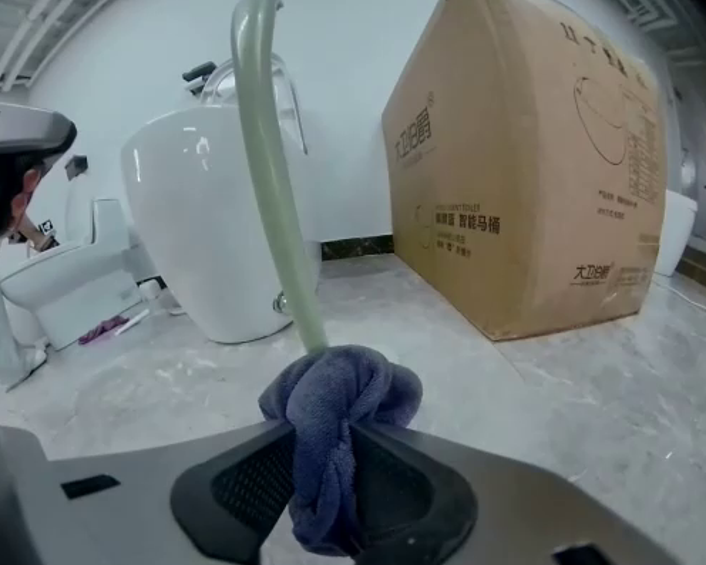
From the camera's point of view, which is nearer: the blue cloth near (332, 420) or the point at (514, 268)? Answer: blue cloth near (332, 420)
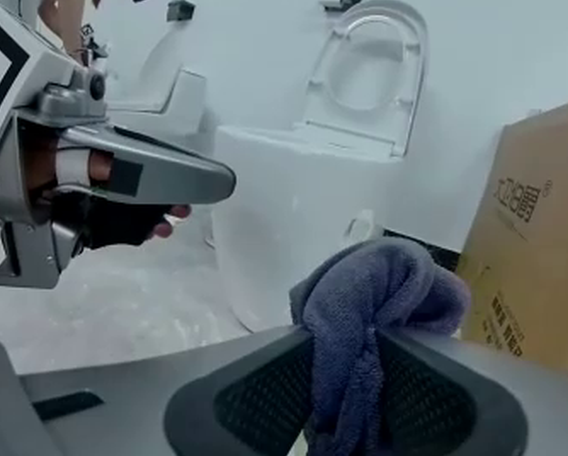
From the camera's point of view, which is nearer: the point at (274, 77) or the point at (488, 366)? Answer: point at (488, 366)
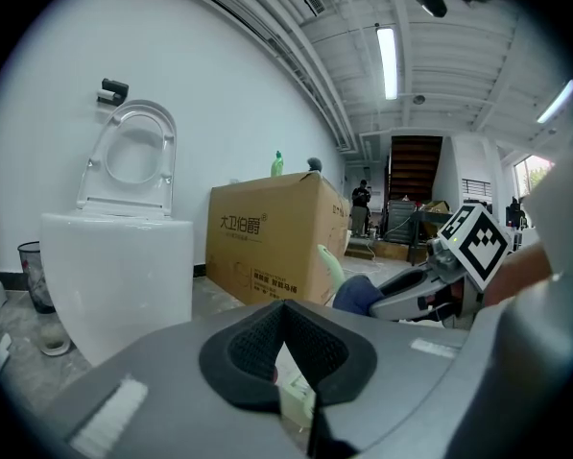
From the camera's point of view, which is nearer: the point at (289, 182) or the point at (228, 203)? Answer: point at (289, 182)
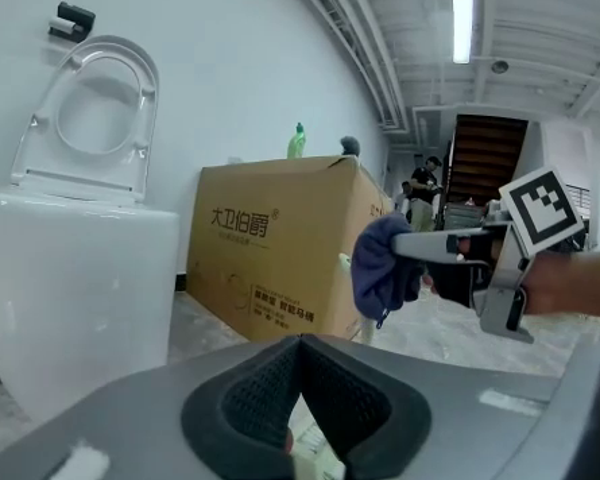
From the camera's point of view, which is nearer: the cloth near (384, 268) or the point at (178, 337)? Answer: cloth near (384, 268)
